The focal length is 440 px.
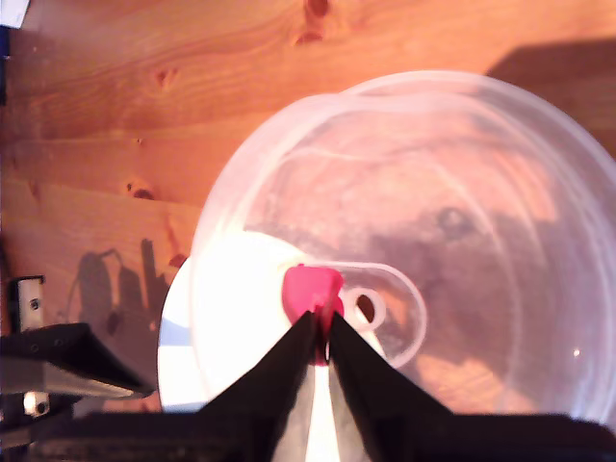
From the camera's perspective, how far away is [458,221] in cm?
18.4

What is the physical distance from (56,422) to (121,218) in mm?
170

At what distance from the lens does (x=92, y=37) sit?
1.277 feet

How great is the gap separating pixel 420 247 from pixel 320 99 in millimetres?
93

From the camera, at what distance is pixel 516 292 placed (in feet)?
0.562

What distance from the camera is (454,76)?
0.182 m

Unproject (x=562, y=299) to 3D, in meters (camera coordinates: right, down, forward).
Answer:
(0.091, 0.025, 0.161)

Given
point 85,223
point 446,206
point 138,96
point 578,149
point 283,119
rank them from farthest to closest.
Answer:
1. point 85,223
2. point 138,96
3. point 283,119
4. point 446,206
5. point 578,149

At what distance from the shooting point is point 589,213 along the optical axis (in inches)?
6.05

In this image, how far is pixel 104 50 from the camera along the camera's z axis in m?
0.376

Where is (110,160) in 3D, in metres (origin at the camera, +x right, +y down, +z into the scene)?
(-0.177, -0.062, 0.383)

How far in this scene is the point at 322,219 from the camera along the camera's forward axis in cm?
22.1

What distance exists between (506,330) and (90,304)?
39.2 centimetres

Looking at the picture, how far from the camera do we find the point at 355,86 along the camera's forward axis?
0.214m

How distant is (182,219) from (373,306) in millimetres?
172

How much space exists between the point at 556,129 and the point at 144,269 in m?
0.309

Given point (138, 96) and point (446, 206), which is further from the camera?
point (138, 96)

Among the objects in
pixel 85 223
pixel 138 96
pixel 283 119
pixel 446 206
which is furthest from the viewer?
pixel 85 223

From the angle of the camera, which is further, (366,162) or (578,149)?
(366,162)

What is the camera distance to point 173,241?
1.074ft

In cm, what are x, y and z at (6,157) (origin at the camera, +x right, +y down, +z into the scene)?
(-40.1, -9.6, 57.4)

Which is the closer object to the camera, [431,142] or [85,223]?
[431,142]

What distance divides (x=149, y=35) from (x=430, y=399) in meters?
0.338
